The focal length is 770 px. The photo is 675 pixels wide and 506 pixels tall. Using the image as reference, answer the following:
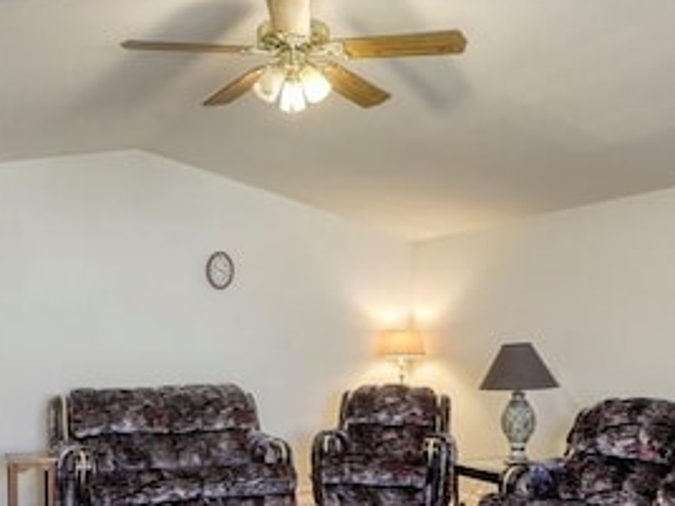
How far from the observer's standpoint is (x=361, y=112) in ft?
13.9

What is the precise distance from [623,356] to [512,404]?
0.74m

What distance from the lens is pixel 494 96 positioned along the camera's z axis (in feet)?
12.6

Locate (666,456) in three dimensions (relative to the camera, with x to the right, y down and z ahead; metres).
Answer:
(1.65, 1.05, 3.96)

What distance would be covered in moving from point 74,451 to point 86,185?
2.01m

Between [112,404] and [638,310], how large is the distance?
342 cm

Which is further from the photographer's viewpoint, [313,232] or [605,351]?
[313,232]

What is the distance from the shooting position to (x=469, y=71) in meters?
3.61

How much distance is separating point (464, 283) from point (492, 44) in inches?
121

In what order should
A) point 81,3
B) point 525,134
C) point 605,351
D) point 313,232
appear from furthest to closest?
1. point 313,232
2. point 605,351
3. point 525,134
4. point 81,3

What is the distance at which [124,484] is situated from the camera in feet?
14.5

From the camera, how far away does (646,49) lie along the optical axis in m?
3.28

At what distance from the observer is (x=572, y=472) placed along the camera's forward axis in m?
4.18

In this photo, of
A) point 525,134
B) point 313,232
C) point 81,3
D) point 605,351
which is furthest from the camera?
point 313,232

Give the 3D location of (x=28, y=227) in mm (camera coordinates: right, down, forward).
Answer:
(-2185, -169, 5308)

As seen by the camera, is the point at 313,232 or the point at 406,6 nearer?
the point at 406,6

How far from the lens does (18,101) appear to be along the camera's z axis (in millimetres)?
3923

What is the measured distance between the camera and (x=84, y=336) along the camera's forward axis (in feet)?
17.7

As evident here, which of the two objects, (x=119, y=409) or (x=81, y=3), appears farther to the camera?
(x=119, y=409)

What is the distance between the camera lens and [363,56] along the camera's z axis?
264cm

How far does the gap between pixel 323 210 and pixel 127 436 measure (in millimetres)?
2492

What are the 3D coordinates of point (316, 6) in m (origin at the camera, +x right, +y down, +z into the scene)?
(-0.10, -0.92, 3.09)

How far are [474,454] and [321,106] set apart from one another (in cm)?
308
